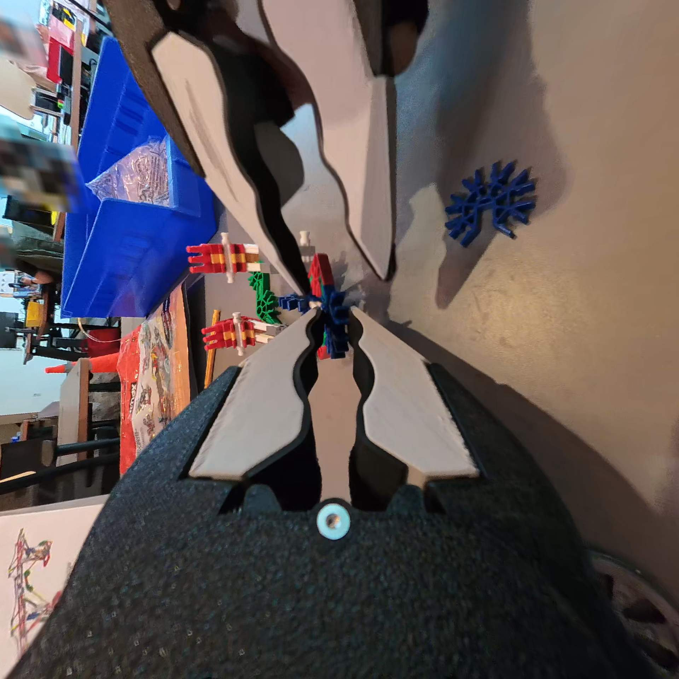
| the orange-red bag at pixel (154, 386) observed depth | 40.4 cm |
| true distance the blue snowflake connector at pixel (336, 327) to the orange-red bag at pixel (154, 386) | 38.2 cm |
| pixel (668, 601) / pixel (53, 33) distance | 320.4 cm |
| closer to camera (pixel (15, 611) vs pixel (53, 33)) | pixel (15, 611) |
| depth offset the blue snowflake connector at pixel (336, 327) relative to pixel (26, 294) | -320.9 cm |
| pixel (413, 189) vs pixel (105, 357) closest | pixel (413, 189) |
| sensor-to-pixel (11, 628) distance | 14.8 cm |
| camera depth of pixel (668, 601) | 9.2 cm |
